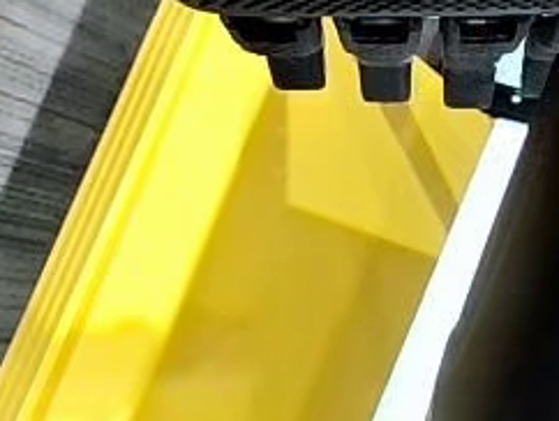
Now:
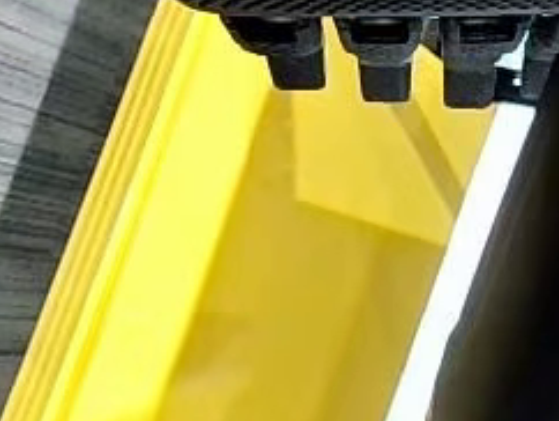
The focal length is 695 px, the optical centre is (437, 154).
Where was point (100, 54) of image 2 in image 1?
[105, 54]
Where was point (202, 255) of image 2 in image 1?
[189, 254]
